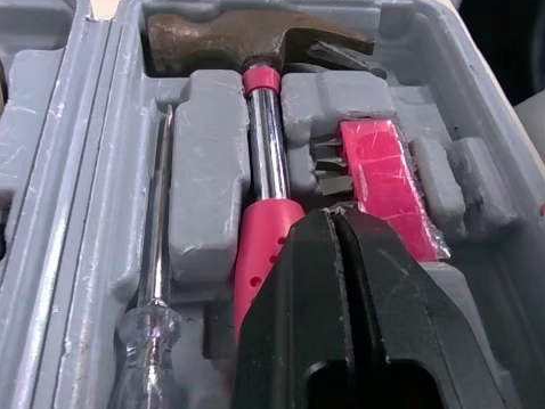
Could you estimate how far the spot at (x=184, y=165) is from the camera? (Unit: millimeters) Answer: The spot at (x=184, y=165) sits about 115 millimeters away.
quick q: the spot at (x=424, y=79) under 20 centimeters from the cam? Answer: Yes
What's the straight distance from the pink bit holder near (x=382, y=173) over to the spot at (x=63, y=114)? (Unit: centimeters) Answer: approx 8.5 centimeters
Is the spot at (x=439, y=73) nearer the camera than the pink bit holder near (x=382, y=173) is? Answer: No
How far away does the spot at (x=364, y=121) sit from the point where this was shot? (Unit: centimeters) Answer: The depth is 12.7 centimeters.
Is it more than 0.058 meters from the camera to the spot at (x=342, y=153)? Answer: Yes
